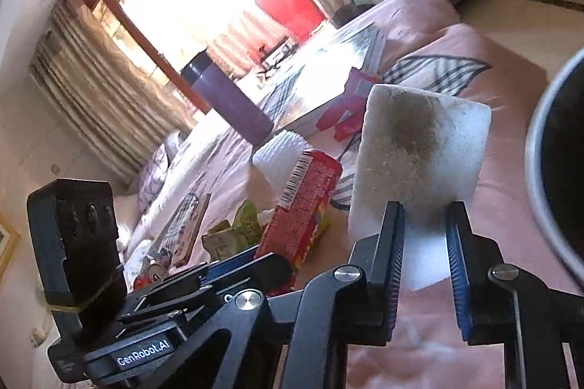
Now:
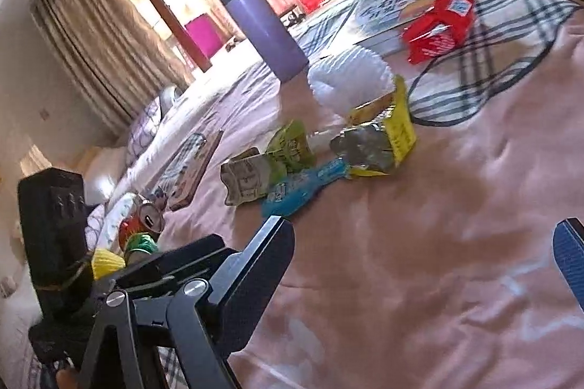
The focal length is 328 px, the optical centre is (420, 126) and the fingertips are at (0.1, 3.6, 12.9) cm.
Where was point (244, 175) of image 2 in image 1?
[219, 245]
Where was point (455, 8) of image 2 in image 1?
[360, 92]
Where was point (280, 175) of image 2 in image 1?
[242, 246]
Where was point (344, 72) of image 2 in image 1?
[276, 160]
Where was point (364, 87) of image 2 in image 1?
[290, 173]
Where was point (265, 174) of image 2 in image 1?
[233, 245]
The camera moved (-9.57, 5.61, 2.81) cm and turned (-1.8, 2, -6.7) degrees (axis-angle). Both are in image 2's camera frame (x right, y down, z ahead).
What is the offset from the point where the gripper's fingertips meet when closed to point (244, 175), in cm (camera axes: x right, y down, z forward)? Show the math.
In image 1: (219, 245)
Lens distortion: too large to triangulate
Estimated depth ~ 29.4 cm
Right of the camera ~ -17.8 cm
Down from the camera ~ 5.0 cm
From the fingertips = (right, down, depth) - fingertips = (-17.8, 5.0, 29.4) - (0.1, 3.6, 12.9) = (-17.9, 1.4, 16.5) cm
Between the fingers? no
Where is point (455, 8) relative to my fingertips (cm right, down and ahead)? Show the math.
In image 1: (360, 92)
Lens distortion: small
With the camera's turn undone = (360, 92) rotated by (1.8, -2, 6.7) degrees = (353, 74)
Shift in x = 353 - 455 = -102 px
Pixels from centre = 353 - 420 = -67 px
Depth = (focal length * move right - pixels from centre * move ahead) / shift = (328 * (-9.57) - (-67) * 2.81) / (-102) = (-3138.96 - (-188.27)) / (-102) = -2950.69 / (-102) = 28.9 cm
Right of the camera ~ 3.2 cm
Down from the camera ~ -10.9 cm
From the fingertips = (right, down, depth) - fingertips = (3.2, -10.9, 28.9) - (0.1, 3.6, 12.9) = (3.1, -14.5, 16.0) cm
Between the fingers? no
